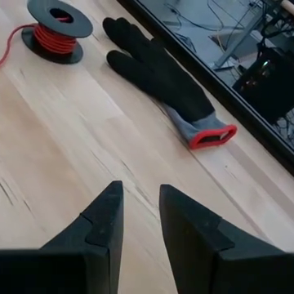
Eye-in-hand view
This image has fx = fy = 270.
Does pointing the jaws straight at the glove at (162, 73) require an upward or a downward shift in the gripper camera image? Move up in the image.
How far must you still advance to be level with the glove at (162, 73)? Estimated 23.6 cm.
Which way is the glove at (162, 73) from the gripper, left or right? For the glove at (162, 73), it's right.
